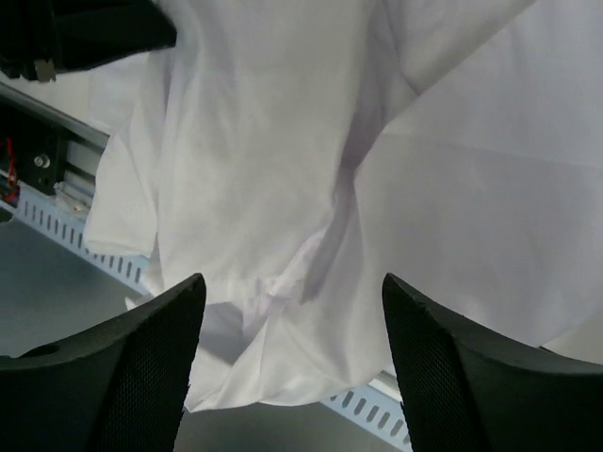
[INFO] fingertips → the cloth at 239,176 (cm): 8.9
